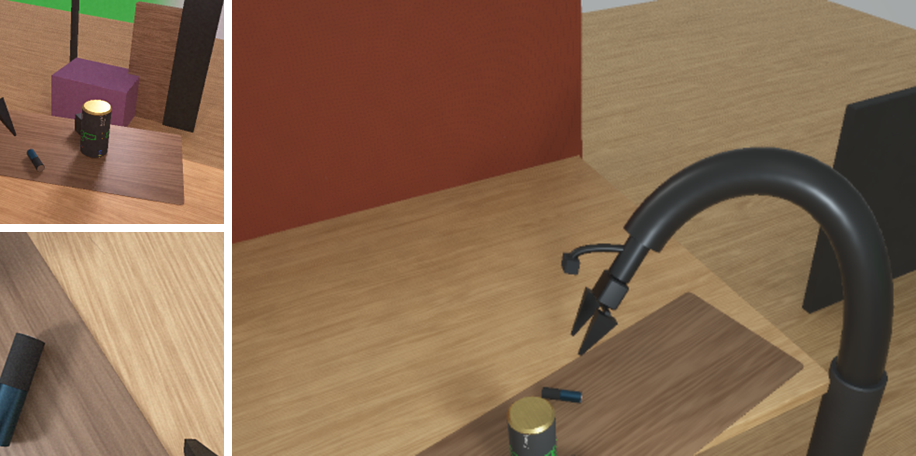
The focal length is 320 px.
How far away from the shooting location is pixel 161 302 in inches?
7.28

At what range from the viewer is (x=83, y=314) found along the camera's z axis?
0.199 m

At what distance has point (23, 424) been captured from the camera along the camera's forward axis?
19.0 cm

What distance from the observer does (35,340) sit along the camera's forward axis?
0.186 meters

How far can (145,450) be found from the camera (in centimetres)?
16.4

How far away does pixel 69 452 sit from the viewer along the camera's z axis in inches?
6.93

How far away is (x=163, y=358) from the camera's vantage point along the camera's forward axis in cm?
17.5

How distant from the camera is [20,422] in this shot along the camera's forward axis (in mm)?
191
